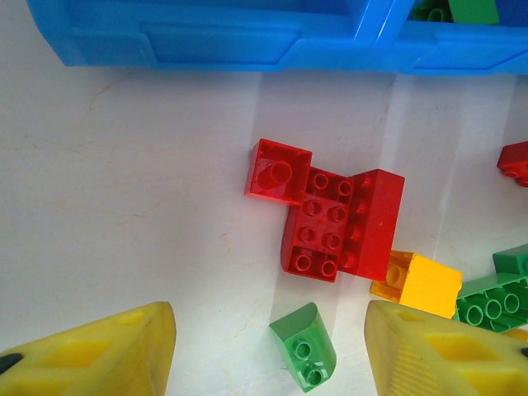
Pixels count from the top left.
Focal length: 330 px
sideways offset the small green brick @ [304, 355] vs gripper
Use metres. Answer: Just about 0.019 m to the right.
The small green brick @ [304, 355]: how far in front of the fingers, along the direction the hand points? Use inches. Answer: 1.9 in more.
